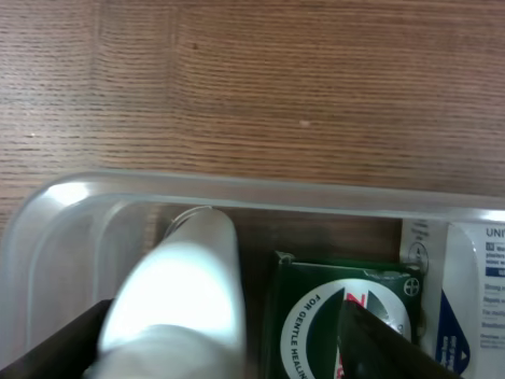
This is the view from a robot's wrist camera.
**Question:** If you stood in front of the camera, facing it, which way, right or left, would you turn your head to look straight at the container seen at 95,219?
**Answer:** right

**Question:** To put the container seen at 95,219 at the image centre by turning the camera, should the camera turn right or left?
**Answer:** left

